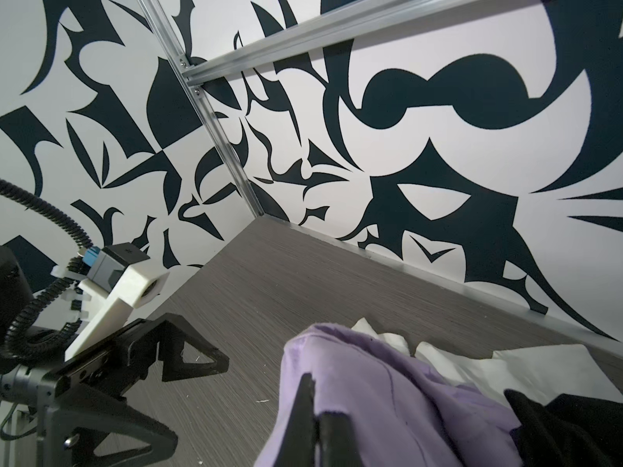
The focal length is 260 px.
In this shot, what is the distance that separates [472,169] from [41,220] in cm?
82.4

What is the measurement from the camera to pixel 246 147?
0.725m

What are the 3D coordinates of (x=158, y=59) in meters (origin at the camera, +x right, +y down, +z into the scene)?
(-0.364, -0.390, 0.635)

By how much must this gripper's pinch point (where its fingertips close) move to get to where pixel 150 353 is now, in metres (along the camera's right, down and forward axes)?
(-0.170, 0.067, 0.184)

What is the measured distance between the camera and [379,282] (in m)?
0.522

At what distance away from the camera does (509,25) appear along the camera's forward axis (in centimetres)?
24.8

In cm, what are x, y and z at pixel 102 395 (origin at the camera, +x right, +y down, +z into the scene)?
(-15.1, 11.0, 19.1)

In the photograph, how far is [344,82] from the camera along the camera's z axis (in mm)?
406

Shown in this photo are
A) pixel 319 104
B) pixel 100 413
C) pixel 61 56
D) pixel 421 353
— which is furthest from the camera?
pixel 61 56

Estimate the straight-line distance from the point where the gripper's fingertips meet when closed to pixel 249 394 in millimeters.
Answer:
424

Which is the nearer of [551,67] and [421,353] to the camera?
[551,67]

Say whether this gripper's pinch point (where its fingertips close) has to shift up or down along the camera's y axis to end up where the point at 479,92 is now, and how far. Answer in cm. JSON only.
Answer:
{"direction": "up", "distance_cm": 20.3}

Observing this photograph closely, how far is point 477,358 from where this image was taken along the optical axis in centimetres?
37.1

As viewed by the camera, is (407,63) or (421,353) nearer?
(407,63)

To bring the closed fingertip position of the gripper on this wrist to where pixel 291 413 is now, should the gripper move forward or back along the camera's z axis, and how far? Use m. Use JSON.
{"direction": "back", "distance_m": 0.021}

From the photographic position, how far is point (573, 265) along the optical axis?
1.077 ft

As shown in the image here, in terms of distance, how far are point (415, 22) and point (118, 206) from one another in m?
0.711

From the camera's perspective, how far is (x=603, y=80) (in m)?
0.226

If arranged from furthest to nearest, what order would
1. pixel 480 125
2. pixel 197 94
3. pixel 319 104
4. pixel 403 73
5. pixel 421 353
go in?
pixel 197 94 → pixel 319 104 → pixel 421 353 → pixel 403 73 → pixel 480 125

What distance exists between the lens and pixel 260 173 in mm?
759

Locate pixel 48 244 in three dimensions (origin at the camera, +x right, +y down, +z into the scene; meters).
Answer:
(-0.573, 0.022, 0.583)

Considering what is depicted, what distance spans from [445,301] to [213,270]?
58.4 centimetres

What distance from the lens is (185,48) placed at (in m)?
0.627

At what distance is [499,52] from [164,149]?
71.6 cm

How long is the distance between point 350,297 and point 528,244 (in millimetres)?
298

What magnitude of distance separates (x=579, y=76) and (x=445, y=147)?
0.140 m

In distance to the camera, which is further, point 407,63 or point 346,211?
point 346,211
